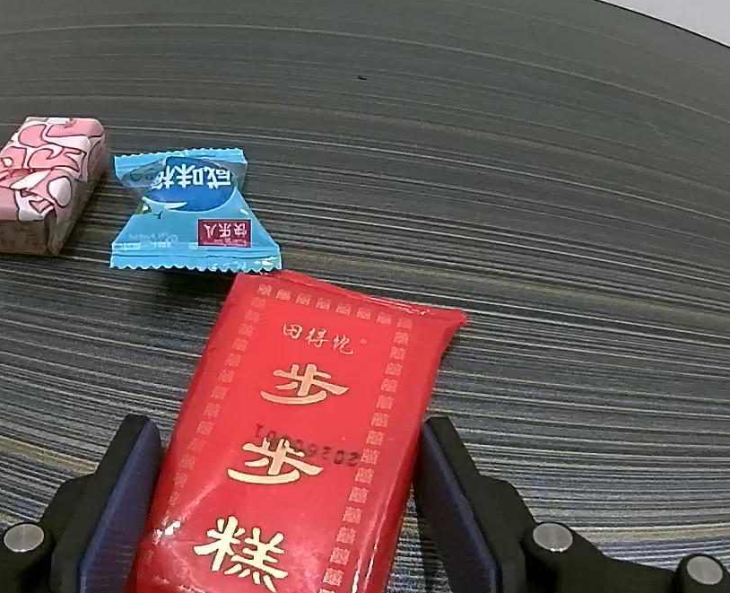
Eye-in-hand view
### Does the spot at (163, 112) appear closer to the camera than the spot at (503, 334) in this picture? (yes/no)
no

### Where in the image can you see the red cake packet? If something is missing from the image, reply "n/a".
(289, 488)

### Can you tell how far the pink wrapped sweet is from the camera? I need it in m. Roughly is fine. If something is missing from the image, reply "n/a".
roughly 0.14 metres

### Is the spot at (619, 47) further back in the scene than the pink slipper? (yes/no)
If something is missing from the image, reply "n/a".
n/a

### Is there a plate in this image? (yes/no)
no

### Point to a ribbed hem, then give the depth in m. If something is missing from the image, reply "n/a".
n/a

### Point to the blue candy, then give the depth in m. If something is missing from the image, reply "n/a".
(190, 210), 0.14 metres

